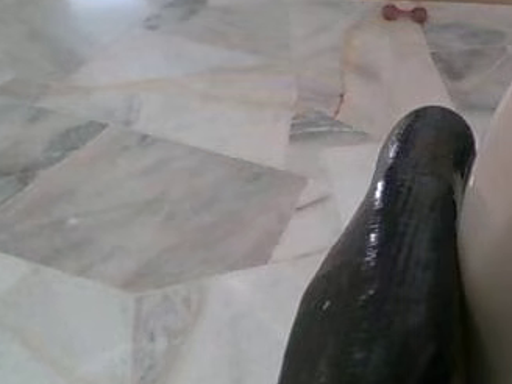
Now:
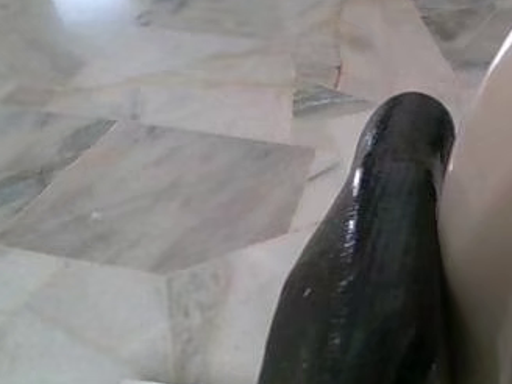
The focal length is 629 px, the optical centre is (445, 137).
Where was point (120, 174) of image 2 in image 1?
[105, 180]
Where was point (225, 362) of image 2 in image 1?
out of view
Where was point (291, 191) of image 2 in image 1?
[276, 219]
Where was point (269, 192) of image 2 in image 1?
[254, 218]
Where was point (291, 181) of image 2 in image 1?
[277, 209]
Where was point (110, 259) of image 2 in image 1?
[80, 270]
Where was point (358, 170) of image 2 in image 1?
on the gripper
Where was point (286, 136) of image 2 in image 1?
[279, 161]
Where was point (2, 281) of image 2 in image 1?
out of view
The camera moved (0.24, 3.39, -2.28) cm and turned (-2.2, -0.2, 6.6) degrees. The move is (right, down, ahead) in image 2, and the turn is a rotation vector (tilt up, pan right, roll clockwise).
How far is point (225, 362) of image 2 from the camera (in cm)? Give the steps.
Same point in image 1: out of view, so can't triangulate
Depth by eye ≈ 83.5 cm
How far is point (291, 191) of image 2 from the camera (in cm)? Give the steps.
Same point in image 1: (276, 219)
Lens distortion: small
Corrected for the turn = (276, 219) rotated by (2.2, 0.2, -6.6) degrees = (288, 213)
Parallax in y = 213 − 191 = 22 px
Pixels from centre = 213 − 137 = 76 px
Depth = (focal length × move down − pixels from centre × move ahead) / parallax = (629 × 3.39 − 76 × (-2.28)) / 22 = (2132.31 − (-173.28)) / 22 = 2305.59 / 22 = 104.8 cm
